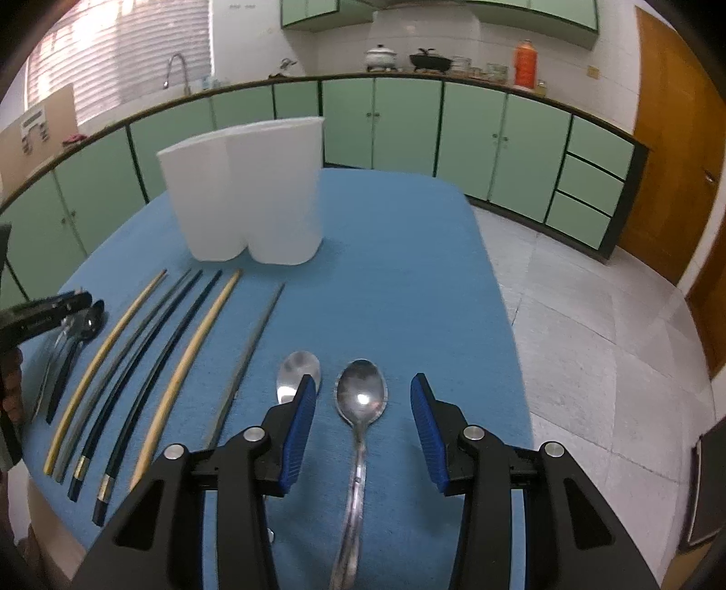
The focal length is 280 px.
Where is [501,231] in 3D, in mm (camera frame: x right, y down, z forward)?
(752, -427, 1348)

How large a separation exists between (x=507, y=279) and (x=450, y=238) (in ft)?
3.077

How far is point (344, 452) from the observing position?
0.132m

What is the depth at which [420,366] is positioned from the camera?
171mm

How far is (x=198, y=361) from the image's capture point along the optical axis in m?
0.169

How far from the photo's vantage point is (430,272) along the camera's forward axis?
0.783ft

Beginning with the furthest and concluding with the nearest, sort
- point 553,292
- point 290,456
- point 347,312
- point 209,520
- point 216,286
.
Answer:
point 553,292
point 216,286
point 347,312
point 209,520
point 290,456

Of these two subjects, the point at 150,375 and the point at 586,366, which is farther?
the point at 586,366

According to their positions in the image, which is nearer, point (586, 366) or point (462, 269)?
point (462, 269)

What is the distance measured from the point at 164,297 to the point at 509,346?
0.964 ft

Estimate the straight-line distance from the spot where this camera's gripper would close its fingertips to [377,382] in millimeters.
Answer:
27

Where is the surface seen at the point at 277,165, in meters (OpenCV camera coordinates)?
(-0.062, -0.104, 0.176)

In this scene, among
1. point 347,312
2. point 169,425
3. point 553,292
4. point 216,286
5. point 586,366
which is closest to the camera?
point 169,425

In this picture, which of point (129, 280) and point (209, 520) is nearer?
point (209, 520)

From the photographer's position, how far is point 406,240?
274 millimetres

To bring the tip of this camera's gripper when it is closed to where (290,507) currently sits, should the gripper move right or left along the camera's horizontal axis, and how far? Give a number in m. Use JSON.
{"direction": "left", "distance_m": 0.037}

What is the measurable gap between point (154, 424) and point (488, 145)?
5.631ft

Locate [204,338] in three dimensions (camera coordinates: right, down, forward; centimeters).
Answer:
(-11.7, 2.1, 18.2)

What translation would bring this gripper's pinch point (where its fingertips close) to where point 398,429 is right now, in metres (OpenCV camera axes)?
(0.018, 0.029, 0.013)

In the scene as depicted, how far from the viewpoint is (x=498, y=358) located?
0.568 ft

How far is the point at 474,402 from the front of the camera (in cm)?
15.1

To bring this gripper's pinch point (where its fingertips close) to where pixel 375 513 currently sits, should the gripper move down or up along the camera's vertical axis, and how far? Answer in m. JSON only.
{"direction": "down", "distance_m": 0.062}

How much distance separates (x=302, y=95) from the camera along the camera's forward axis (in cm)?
150.6

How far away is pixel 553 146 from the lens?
1.018m

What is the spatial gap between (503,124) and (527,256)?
0.739m

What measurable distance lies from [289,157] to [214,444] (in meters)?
0.193

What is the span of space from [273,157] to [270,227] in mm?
62
